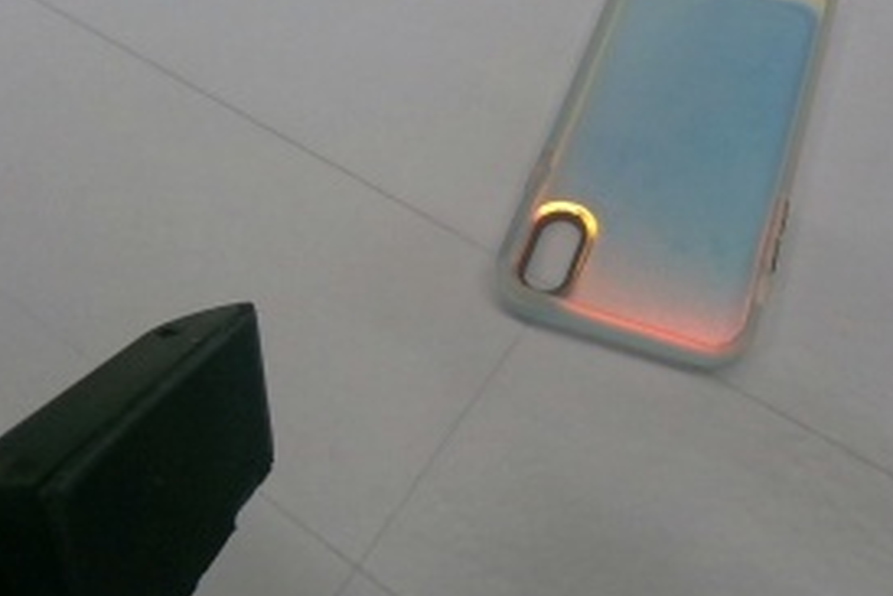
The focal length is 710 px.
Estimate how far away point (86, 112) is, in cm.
25.5
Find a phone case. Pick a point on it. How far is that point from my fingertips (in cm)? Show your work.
Where the fingertips would meet: pixel (605, 333), depth ≈ 11.2 cm
Phone case: pixel (692, 112), depth ≈ 23.4 cm
Ahead = object depth - fingertip depth = 23.4 - 11.2 = 12.2 cm
Right of the fingertips ≈ 3.8 cm
Down from the fingertips ≈ -6.6 cm
Straight-line distance = sqrt(ahead^2 + right^2 + down^2) = sqrt(12.2^2 + 3.8^2 + (-6.6)^2) = 14.4 cm
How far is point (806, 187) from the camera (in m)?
0.22
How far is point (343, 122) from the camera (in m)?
0.24
